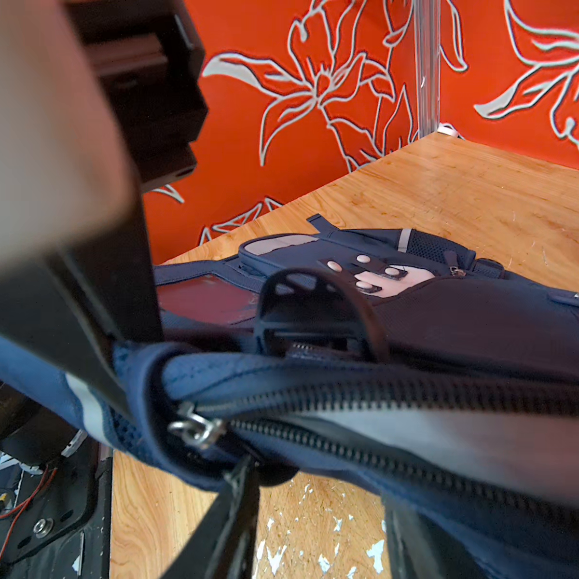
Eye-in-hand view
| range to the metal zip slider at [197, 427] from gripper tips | 3.8 centimeters. |
